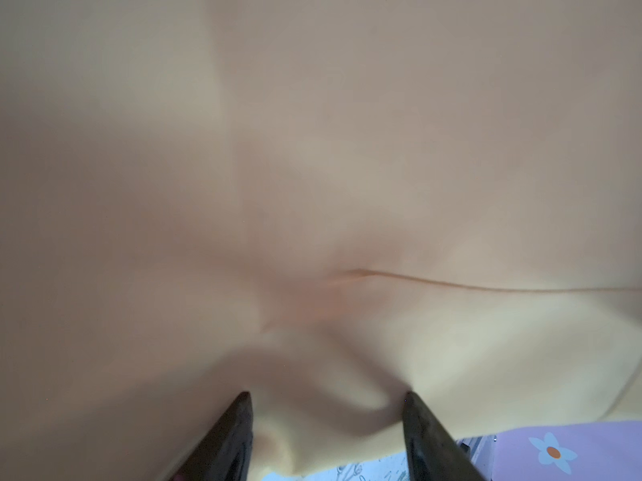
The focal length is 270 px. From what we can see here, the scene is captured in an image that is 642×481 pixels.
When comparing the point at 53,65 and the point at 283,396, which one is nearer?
the point at 53,65

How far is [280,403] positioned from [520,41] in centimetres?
12.1

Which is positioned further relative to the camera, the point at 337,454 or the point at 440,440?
the point at 337,454

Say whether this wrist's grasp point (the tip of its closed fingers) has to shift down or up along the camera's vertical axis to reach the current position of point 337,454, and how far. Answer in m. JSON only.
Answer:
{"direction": "down", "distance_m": 0.029}

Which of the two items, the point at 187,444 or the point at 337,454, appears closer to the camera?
the point at 187,444

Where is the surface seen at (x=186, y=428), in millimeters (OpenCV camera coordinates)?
(-41, 54, 81)

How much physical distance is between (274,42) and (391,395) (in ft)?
0.377

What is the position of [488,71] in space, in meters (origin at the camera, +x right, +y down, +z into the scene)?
(0.039, -0.036, 0.063)

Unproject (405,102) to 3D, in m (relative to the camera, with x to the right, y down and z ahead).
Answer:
(0.021, -0.031, 0.067)

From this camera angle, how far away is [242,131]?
0.070 m

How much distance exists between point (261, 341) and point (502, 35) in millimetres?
102

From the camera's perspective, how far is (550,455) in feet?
1.445

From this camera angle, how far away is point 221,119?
68mm

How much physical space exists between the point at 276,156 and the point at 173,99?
0.026 metres

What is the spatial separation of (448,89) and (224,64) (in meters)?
0.053

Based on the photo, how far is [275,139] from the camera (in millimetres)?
71

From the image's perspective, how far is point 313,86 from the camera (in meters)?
0.067

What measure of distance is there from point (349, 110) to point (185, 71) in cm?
3.9

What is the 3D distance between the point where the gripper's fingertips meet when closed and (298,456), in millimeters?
31

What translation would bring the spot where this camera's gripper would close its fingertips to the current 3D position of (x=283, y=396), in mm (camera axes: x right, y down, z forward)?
(-16, -1, 7)

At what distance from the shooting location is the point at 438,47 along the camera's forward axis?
0.206 feet

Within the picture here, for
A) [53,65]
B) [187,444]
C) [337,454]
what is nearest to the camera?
[53,65]

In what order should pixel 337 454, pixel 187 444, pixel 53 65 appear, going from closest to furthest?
pixel 53 65 → pixel 187 444 → pixel 337 454

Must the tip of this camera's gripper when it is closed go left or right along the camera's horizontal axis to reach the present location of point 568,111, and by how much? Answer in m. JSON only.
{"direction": "right", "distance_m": 0.057}

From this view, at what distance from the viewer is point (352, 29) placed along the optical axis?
63 mm

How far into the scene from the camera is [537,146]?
6.5 centimetres

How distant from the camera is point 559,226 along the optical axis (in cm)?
6.7
